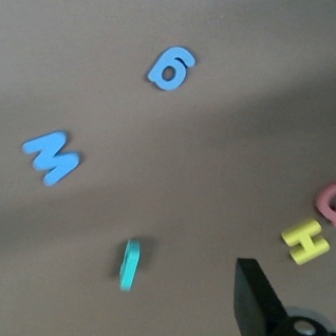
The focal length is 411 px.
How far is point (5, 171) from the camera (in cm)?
31.7
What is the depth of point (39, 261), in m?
0.339
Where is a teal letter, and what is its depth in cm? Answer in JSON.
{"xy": [130, 263], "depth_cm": 32.0}
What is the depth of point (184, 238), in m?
0.344
